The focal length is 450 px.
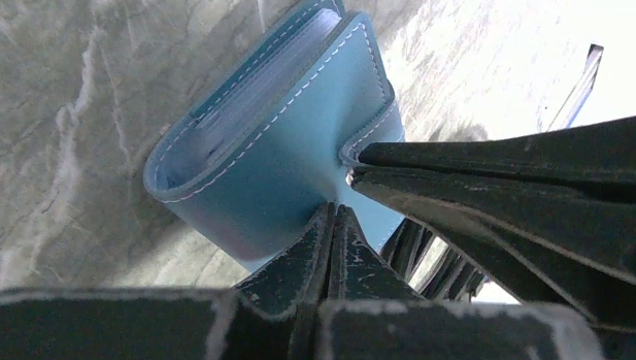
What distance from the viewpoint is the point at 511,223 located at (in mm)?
104

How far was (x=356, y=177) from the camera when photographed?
0.135 meters

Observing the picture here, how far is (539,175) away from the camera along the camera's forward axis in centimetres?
10.3

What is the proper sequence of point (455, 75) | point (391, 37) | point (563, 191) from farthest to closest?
point (455, 75), point (391, 37), point (563, 191)

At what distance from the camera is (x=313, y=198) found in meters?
0.138

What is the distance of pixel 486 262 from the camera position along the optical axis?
14.0 cm

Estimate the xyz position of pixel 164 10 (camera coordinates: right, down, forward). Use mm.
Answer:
(-35, -38, 102)

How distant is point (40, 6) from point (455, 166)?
9.8 cm

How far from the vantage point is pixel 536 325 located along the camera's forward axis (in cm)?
3.2

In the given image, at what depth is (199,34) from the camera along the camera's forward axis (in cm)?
11.1

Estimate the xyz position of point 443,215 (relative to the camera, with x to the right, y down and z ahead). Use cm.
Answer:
(3.7, 1.0, 12.9)

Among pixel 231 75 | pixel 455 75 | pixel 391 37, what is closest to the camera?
pixel 231 75

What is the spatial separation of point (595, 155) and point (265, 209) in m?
0.084

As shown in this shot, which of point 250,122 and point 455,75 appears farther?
point 455,75

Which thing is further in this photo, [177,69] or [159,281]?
[159,281]

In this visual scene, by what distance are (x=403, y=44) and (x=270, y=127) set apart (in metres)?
0.096

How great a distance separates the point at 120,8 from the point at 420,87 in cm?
14.6

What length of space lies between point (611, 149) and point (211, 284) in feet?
0.419

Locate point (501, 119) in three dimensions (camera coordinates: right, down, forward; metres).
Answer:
(0.144, -0.047, 0.335)

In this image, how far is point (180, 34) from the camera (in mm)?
108

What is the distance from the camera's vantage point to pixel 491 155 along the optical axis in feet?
0.364

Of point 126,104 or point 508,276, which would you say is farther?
point 508,276
